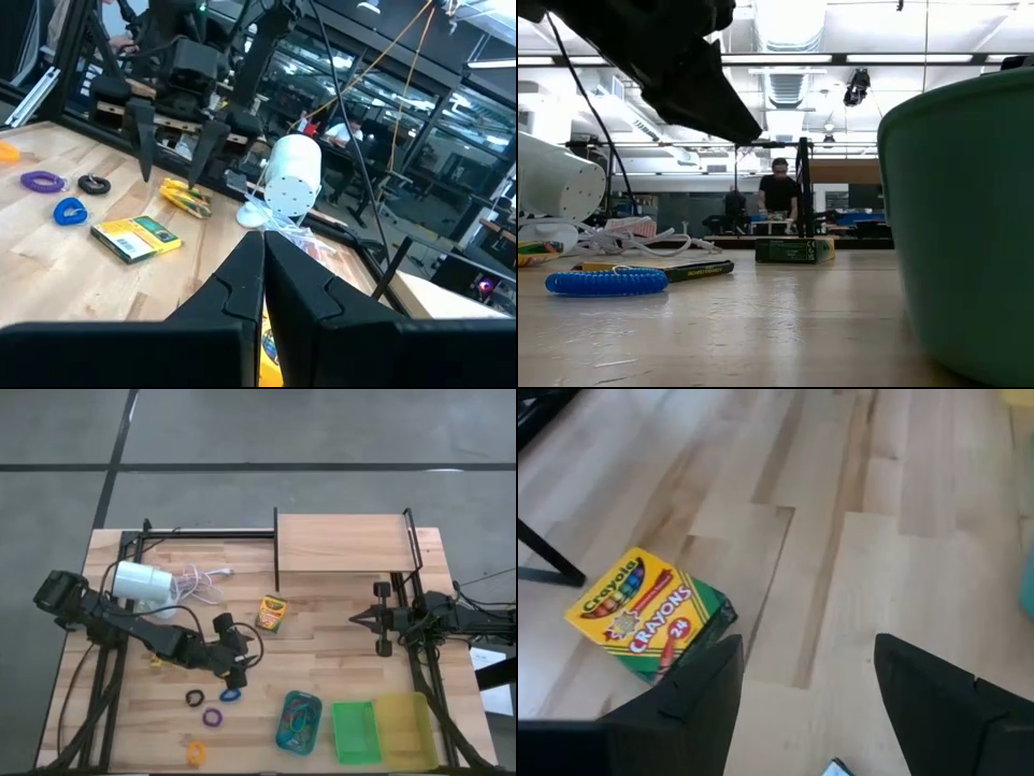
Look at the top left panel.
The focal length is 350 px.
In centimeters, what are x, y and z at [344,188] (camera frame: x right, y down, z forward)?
(92.9, -5.4, 384.2)

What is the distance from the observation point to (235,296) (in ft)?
0.216

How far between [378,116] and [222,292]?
4.429 meters

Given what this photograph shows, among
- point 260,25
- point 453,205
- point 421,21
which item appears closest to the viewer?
point 260,25

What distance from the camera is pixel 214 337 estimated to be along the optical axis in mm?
34

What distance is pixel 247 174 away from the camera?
89.2 cm

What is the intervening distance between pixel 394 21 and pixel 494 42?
1.117 m

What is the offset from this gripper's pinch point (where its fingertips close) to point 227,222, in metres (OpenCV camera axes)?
(-0.060, 0.036, 0.521)

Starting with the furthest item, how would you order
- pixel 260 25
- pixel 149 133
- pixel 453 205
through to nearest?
pixel 453 205
pixel 260 25
pixel 149 133

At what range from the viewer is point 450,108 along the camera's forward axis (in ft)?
13.604

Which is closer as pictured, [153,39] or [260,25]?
[153,39]

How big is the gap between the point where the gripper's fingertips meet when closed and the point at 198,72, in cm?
28.1

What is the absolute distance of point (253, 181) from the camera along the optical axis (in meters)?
0.875

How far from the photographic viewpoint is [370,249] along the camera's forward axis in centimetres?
78.9

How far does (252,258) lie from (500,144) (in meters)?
5.052

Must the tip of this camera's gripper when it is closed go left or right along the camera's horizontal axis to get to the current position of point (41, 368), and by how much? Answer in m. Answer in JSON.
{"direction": "left", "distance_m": 0.025}

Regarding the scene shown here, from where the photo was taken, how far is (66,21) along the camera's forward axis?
0.626 meters

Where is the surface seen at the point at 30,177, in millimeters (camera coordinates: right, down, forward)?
(-310, -21, 454)

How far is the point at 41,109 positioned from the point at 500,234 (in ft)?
12.403

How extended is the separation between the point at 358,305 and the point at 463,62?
4.817 metres

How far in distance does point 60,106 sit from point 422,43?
13.916ft

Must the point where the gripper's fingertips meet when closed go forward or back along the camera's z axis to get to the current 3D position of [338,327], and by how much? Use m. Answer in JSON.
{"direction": "back", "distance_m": 0.054}

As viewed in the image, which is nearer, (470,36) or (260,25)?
(260,25)

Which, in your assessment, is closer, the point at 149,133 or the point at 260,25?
the point at 149,133

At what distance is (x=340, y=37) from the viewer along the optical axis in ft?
13.006

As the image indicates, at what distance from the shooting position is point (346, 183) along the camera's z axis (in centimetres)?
382.8

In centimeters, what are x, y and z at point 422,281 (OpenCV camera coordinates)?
(15.0, 8.1, 32.8)
